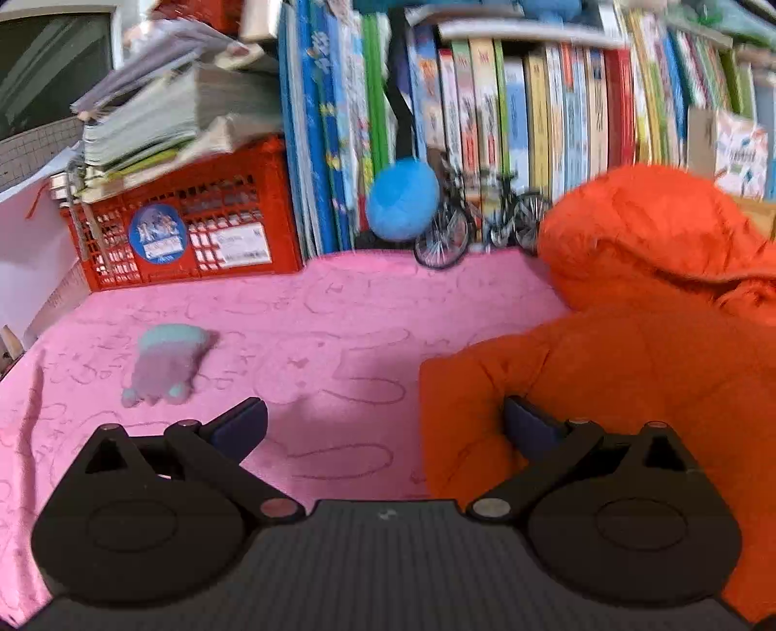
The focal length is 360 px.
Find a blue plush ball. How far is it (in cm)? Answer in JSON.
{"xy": [402, 199], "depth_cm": 30.1}
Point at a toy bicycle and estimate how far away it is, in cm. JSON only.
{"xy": [503, 230], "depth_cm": 33.8}
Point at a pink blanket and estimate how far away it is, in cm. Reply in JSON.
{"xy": [315, 310], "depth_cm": 29.1}
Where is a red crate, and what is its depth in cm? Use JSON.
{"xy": [184, 227], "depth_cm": 35.5}
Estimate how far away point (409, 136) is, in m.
0.308
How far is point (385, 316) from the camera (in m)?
0.273
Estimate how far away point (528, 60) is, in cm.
28.4
